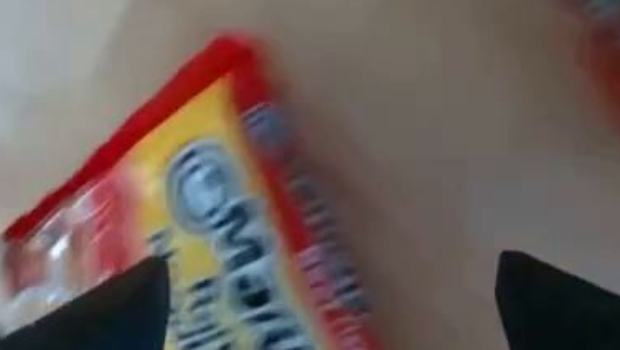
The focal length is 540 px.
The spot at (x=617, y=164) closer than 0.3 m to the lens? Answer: Yes.
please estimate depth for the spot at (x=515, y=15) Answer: Roughly 0.116 m.
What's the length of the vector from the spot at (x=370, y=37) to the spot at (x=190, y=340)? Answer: Roughly 0.082 m.
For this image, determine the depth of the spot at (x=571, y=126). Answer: Roughly 0.121 m.
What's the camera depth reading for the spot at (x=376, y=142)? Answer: Roughly 0.137 m.
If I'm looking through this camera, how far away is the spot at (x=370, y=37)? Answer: Roughly 0.126 m.
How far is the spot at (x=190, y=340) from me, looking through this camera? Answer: Roughly 0.123 m.
